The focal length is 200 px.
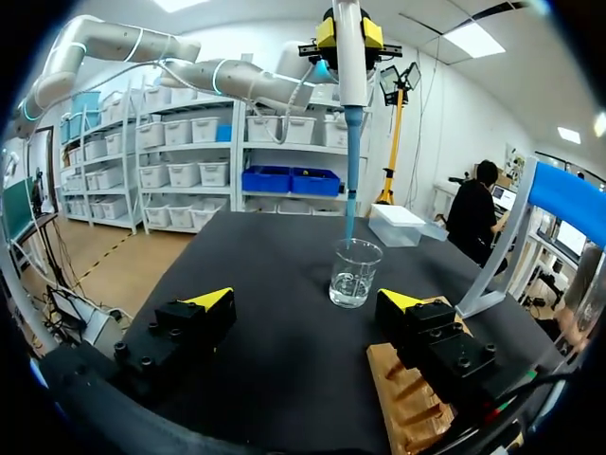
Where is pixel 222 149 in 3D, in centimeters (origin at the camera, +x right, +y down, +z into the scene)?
(-93.8, -80.4, 196.1)

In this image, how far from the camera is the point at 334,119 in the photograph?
4.855ft

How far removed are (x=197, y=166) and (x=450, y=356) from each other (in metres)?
2.111

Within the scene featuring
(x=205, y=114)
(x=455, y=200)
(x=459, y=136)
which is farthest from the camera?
(x=459, y=136)

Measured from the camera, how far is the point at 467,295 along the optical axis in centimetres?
21.9

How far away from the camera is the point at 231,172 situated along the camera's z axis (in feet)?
5.370

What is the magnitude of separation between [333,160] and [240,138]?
1076 millimetres

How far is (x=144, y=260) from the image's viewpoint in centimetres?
135.0

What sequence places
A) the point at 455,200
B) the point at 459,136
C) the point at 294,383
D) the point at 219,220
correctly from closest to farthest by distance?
the point at 294,383, the point at 219,220, the point at 455,200, the point at 459,136

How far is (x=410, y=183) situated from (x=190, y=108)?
8.933ft

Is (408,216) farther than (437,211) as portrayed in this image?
No

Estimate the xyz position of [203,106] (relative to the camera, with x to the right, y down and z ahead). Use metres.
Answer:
(-1.038, -1.152, 1.553)

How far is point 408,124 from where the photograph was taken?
2.026 meters

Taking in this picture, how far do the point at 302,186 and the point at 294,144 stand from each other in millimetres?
361

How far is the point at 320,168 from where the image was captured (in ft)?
7.229

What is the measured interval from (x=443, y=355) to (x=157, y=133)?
7.060 feet

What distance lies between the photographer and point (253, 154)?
81.25 inches

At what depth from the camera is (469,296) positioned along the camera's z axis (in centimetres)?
21.5

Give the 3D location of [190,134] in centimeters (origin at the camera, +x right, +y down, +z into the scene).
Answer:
(-111.9, -84.7, 155.1)

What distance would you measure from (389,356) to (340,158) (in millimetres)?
2203

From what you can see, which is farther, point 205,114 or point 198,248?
point 205,114

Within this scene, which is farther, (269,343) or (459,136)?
(459,136)

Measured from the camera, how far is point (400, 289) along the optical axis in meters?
0.296
